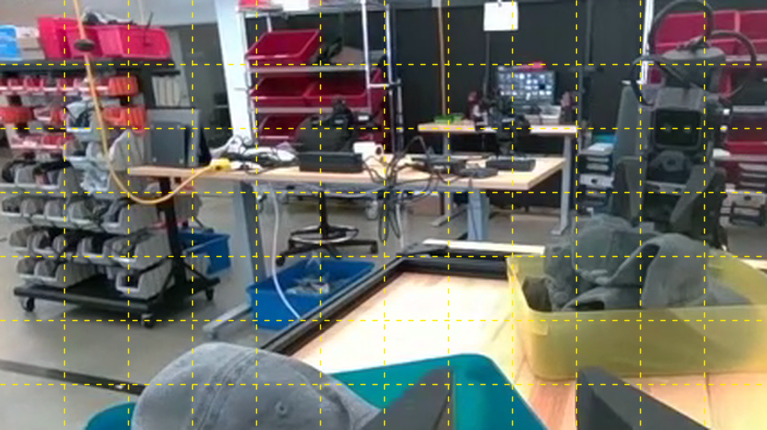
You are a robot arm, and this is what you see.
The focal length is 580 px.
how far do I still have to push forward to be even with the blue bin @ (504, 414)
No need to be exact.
24 cm

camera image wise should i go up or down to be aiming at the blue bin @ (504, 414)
down

